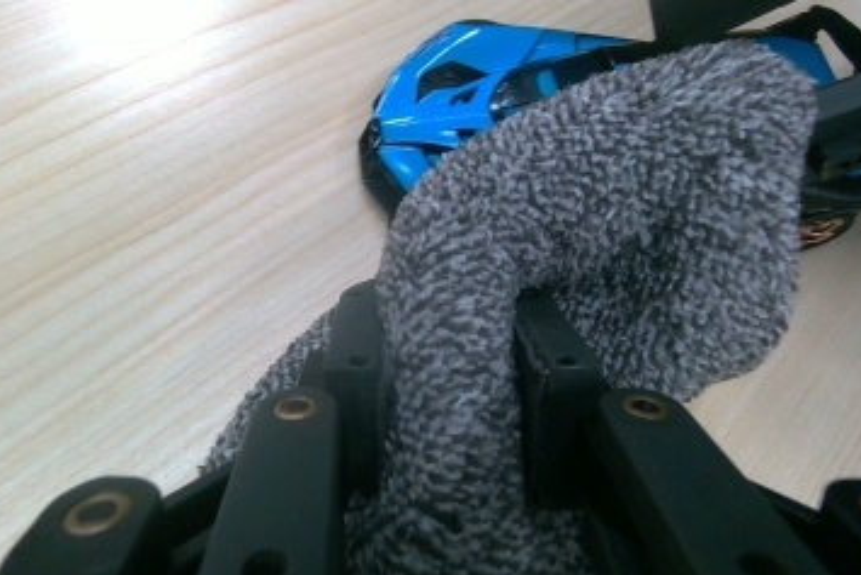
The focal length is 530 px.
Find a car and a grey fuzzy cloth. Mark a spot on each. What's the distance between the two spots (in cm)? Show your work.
Car: at (488, 66), depth: about 14.2 cm
Grey fuzzy cloth: at (617, 200), depth: about 7.5 cm
Offset across the image: about 4.8 cm
Depth offset = 14.2 - 7.5 = 6.7 cm
Distance = sqrt(offset across the image^2 + depth offset^2) = sqrt(4.8^2 + 6.7^2) = 8.2 cm
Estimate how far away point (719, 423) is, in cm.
13.2
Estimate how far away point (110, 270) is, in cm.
12.7
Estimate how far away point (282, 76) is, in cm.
16.1
